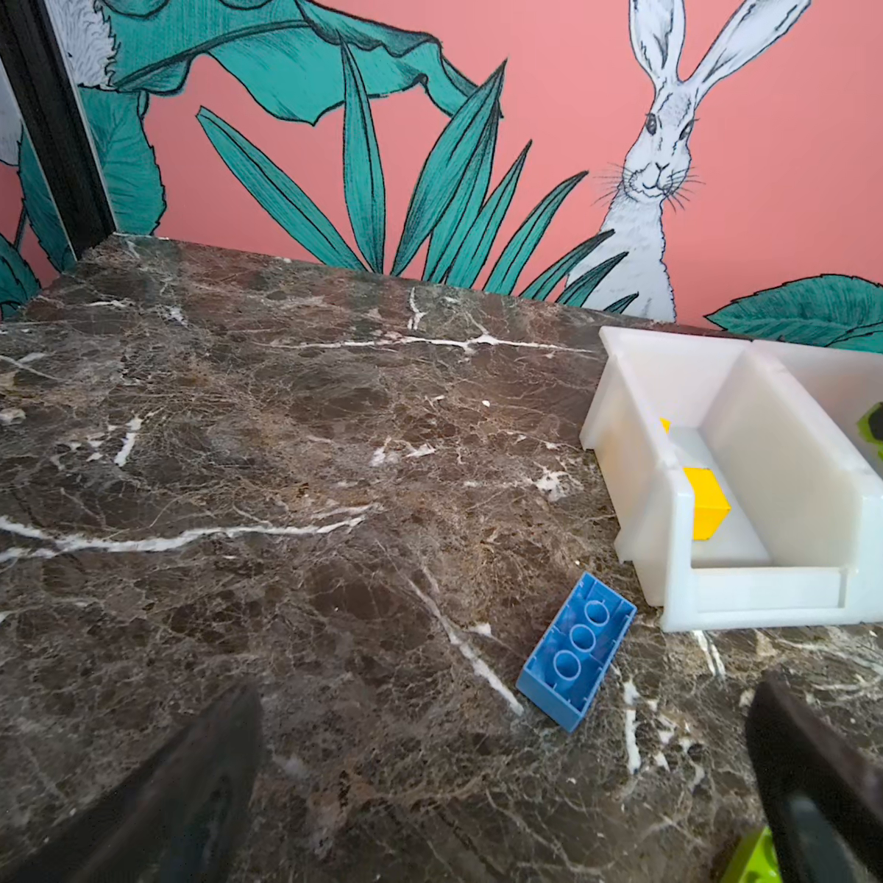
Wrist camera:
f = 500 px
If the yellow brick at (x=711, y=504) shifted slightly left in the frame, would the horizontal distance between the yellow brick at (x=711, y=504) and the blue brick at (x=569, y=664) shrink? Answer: yes
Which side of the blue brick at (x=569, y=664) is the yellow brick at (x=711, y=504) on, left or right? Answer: right
